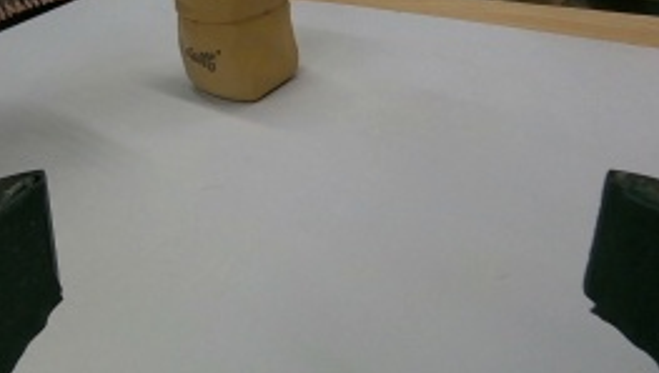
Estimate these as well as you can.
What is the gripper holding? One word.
Nothing
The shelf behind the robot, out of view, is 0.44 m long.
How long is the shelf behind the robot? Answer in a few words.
0.44 m long
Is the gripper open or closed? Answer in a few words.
It is open
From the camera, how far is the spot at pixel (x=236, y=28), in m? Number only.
0.329
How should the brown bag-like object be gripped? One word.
Gently
